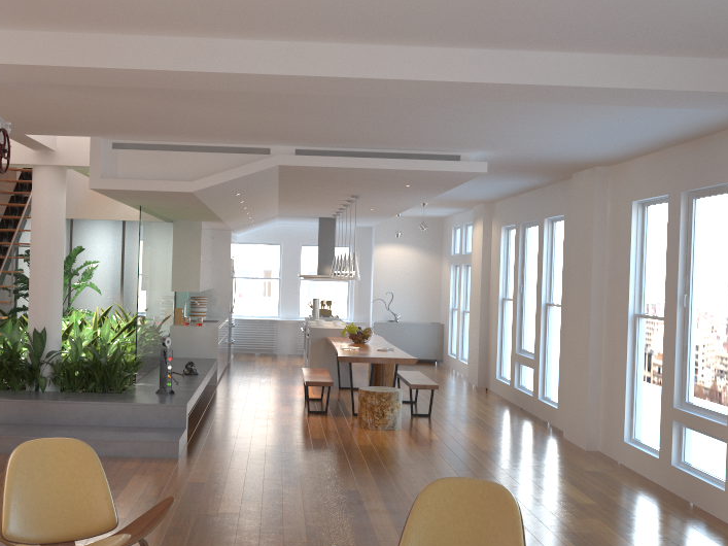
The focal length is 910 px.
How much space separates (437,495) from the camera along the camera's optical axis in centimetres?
400

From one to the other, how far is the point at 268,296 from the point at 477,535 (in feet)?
46.3

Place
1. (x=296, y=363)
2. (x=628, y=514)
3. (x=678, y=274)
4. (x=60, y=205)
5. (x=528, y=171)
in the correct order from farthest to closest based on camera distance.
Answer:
(x=296, y=363) > (x=528, y=171) > (x=60, y=205) > (x=678, y=274) > (x=628, y=514)

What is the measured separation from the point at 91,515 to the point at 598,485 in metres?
4.39

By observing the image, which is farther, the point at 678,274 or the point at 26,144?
the point at 26,144

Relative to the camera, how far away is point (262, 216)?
14.0 metres

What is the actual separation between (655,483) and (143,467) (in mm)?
4130

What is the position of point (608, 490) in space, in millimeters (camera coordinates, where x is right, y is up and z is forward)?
(1881, -1684, 7186)

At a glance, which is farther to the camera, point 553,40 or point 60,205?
point 60,205

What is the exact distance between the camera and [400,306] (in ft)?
57.0

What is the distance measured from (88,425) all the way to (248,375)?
580 cm

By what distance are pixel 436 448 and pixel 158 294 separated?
4349 millimetres

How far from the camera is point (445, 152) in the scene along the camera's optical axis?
8.08 m

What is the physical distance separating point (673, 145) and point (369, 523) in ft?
12.7

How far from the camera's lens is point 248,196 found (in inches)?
387

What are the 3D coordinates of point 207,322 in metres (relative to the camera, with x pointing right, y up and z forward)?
(-2.32, -0.74, 13.42)

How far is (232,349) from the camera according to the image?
16.6 m

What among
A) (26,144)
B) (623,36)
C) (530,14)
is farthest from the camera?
(26,144)

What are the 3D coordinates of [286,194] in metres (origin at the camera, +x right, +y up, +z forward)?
(-0.91, 0.93, 10.76)

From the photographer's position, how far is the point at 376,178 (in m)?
8.73

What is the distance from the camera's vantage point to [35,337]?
28.1 feet

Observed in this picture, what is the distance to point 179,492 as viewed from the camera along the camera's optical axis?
255 inches
